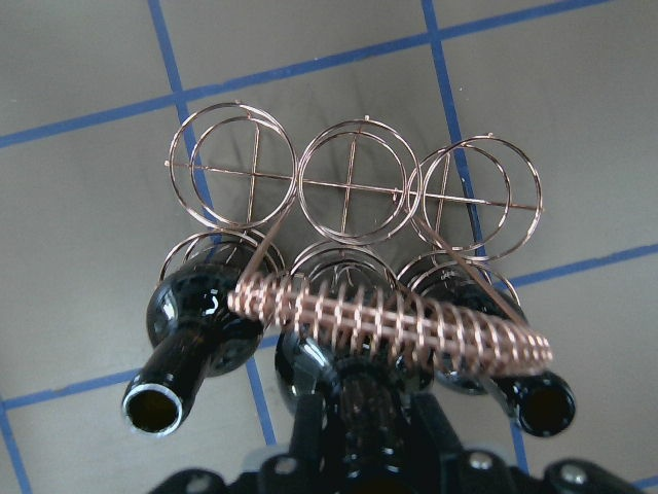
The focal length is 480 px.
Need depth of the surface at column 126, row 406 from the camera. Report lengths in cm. 19.6
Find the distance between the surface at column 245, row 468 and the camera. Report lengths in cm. 46.5
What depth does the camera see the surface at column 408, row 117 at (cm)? 43.2
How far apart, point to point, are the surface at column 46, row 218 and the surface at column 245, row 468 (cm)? 30.1
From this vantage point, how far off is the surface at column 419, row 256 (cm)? 43.7
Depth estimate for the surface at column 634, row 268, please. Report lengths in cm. 45.5
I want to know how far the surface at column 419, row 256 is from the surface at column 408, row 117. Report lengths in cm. 12.7
